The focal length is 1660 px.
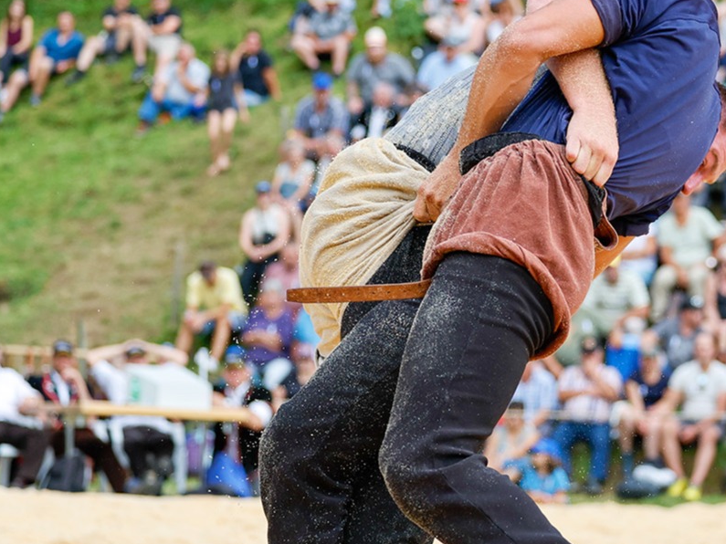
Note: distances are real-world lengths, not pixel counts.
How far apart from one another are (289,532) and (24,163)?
1678 centimetres

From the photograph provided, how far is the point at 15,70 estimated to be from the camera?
70.4ft

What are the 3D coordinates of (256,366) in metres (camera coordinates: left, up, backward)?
(0.84, -0.75, -13.31)

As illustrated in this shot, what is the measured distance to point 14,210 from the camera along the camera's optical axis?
19.0m

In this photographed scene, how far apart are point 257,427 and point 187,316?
3865 millimetres

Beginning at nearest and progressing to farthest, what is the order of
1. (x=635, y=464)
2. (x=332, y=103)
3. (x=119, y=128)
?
(x=635, y=464) → (x=332, y=103) → (x=119, y=128)

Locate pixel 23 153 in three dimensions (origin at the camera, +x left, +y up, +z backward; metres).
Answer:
(3.99, 1.39, -20.18)

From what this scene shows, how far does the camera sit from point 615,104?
351cm

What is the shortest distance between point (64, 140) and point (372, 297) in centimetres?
1707

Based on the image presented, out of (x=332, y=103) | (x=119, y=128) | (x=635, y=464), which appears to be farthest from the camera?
(x=119, y=128)

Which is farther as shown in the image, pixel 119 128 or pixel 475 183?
pixel 119 128

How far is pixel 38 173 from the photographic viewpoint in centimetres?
1960

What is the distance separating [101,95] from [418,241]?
17.5 metres

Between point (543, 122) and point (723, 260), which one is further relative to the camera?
point (723, 260)

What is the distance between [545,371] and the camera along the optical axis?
13287 millimetres

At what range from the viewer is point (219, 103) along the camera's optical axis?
18.8 metres

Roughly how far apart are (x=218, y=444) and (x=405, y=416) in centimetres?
967

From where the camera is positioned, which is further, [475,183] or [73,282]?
[73,282]

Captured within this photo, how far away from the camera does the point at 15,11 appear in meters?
21.2

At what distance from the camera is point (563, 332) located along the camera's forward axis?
3518 mm

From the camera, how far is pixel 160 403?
42.5ft

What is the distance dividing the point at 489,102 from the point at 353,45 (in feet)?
52.4

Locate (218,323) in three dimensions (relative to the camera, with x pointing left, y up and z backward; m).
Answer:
(1.28, -0.46, -15.01)
